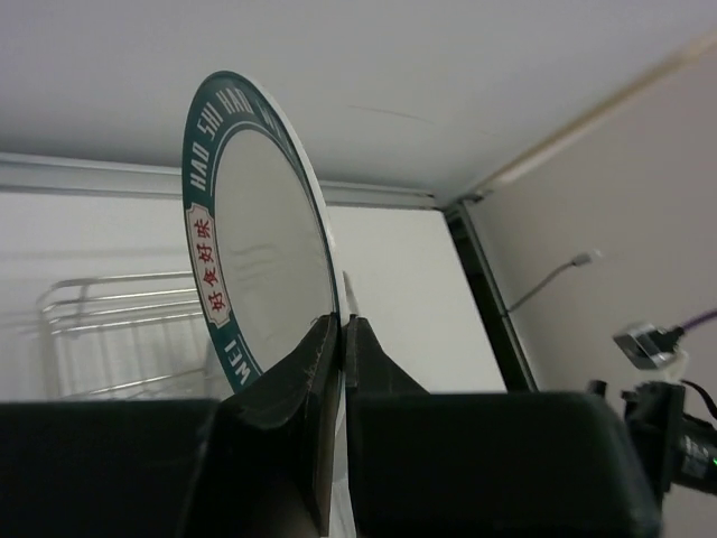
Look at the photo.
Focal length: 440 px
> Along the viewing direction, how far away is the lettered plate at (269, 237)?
196 millimetres.
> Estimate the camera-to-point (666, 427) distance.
344 millimetres.
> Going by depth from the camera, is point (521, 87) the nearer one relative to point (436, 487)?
No.
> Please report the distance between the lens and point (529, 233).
984 millimetres.
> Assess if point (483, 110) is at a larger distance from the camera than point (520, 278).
No.
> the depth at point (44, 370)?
401 millimetres.
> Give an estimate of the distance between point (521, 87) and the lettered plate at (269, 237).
645 millimetres.
